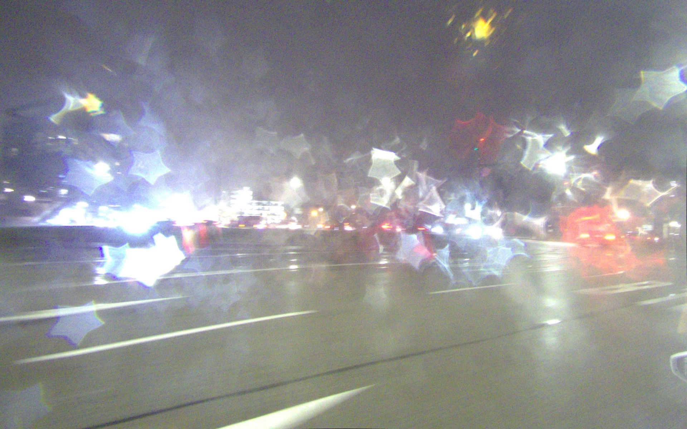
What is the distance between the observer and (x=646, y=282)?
30.1 feet

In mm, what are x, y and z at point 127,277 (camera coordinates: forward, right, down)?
(7545, -4681, 1248)

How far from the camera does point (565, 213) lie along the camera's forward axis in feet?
80.2

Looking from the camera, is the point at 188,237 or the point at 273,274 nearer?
the point at 273,274

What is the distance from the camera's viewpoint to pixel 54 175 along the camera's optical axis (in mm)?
56074

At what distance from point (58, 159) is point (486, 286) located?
2718 inches

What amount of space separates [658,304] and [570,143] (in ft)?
67.2

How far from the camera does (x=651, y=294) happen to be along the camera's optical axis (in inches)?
305

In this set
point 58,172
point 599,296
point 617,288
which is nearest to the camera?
point 599,296

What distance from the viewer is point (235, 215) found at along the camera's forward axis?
61501 mm

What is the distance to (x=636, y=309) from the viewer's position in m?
6.28

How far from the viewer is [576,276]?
987cm

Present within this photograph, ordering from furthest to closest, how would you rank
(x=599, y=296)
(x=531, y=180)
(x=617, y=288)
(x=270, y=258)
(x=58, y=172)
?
(x=58, y=172) → (x=531, y=180) → (x=270, y=258) → (x=617, y=288) → (x=599, y=296)

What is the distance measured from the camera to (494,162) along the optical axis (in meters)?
26.3

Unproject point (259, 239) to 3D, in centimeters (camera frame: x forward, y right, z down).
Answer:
(1671, -410, 102)

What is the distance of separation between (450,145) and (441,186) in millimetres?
3153

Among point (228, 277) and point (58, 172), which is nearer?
point (228, 277)

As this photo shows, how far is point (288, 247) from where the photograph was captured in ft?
48.8

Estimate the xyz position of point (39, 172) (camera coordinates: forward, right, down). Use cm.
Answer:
(5428, -4718, -658)

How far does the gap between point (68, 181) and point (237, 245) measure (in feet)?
195

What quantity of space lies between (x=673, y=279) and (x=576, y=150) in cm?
1657

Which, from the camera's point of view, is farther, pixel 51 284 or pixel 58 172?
pixel 58 172

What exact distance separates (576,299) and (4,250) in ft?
52.1
